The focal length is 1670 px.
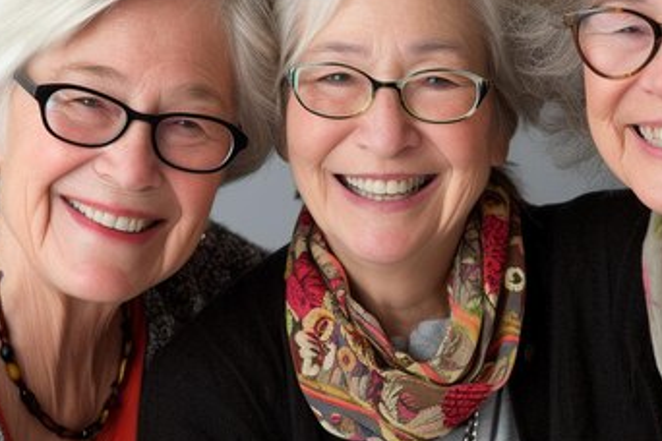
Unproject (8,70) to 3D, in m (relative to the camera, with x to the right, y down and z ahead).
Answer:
(-0.47, -0.22, 2.46)

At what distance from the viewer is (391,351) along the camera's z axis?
2554 millimetres

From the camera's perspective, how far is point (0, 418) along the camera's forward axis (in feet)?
8.27

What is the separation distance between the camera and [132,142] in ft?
7.93

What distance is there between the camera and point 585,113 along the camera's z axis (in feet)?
8.27

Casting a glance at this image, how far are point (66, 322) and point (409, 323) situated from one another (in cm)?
54

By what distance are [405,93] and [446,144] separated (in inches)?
3.9

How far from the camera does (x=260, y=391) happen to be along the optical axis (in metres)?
2.56

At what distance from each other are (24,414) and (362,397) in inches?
21.4

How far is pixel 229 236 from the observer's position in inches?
119

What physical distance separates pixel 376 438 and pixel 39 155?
0.65m

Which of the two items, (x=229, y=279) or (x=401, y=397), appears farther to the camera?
(x=229, y=279)

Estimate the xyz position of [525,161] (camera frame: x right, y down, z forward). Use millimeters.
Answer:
(436, -132, 3718)

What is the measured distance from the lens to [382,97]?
239 centimetres

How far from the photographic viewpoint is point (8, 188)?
2519mm

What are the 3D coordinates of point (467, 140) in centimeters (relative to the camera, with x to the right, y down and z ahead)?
(20, -12, 246)

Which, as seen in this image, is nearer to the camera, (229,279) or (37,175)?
(37,175)

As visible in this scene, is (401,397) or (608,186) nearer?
(401,397)

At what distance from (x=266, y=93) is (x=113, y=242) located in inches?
12.7

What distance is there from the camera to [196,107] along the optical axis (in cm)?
248

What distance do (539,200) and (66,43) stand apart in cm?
160
